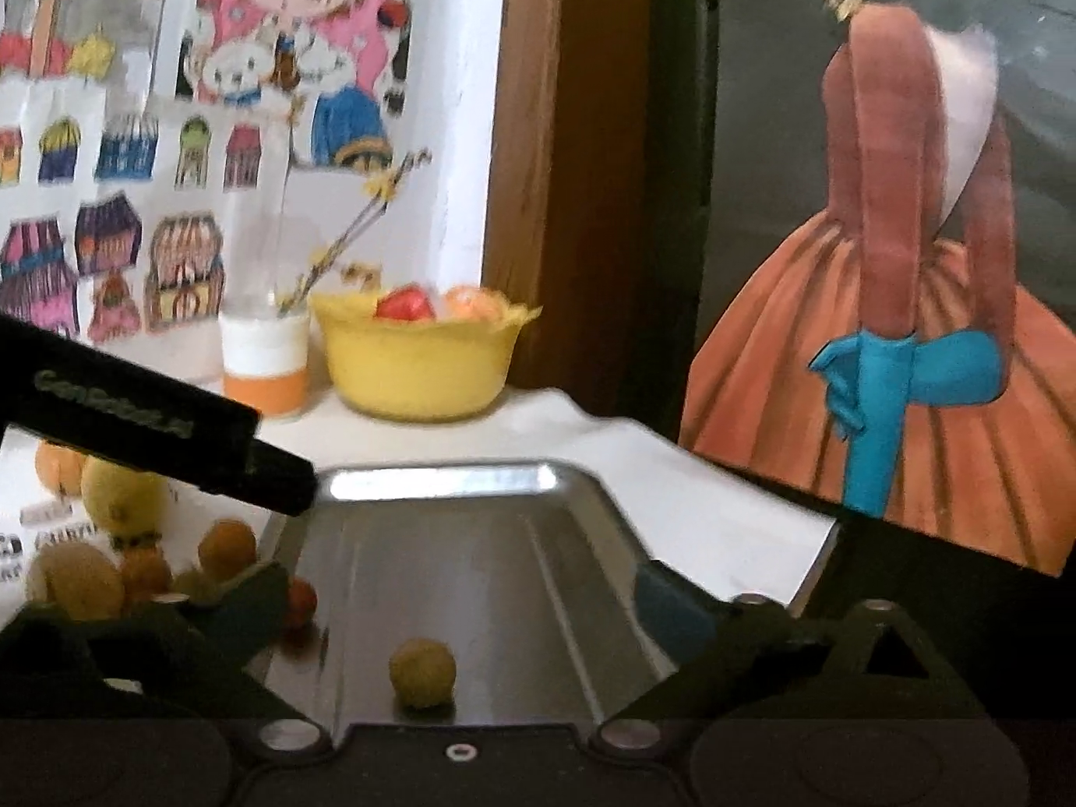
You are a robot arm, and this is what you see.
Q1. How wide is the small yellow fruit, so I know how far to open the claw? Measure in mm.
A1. 25 mm.

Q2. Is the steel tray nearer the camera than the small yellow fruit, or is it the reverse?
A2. The small yellow fruit.

